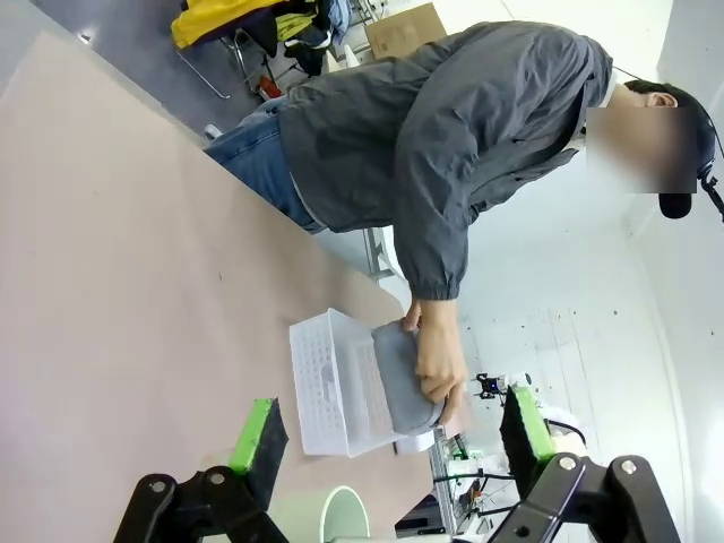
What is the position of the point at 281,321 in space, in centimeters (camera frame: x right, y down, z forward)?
(-13.2, 4.5, 59.1)

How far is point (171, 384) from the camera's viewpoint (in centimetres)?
36.2

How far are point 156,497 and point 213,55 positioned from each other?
9.051 feet

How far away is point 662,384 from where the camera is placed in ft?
9.208

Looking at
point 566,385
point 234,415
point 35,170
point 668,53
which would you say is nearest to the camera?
point 35,170

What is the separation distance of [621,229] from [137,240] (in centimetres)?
407.7

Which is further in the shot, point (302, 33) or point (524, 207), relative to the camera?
point (524, 207)

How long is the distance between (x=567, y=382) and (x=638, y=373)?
0.658m

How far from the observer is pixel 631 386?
9.664 ft

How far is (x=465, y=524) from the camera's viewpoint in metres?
2.115

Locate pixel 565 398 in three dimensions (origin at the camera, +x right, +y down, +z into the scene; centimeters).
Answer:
(168.9, 93.2, 319.1)

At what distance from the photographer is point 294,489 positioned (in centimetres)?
50.0

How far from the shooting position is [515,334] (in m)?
3.564

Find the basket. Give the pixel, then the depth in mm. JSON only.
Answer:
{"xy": [322, 379], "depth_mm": 562}

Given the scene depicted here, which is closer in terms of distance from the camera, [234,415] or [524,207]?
[234,415]

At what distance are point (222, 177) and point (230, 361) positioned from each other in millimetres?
259

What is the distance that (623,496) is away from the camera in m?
0.078

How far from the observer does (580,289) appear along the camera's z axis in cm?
342.9
